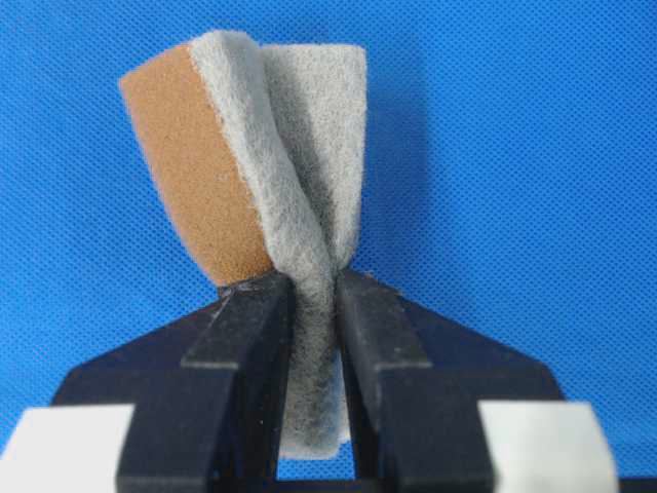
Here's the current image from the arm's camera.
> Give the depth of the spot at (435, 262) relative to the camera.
Approx. 0.162 m.
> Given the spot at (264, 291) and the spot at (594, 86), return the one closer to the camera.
The spot at (264, 291).
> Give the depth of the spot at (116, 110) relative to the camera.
Approx. 0.154 m.
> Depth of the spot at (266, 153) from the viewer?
Approx. 0.139 m.
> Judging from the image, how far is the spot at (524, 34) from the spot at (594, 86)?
Approx. 0.022 m.
